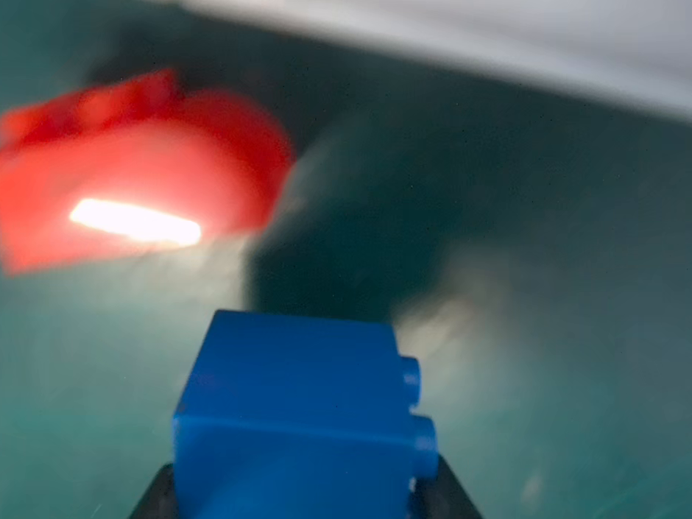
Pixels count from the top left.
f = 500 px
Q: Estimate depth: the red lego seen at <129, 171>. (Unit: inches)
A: 3
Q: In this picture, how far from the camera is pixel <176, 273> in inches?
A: 5
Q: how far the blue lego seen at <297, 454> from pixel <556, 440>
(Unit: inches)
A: 3
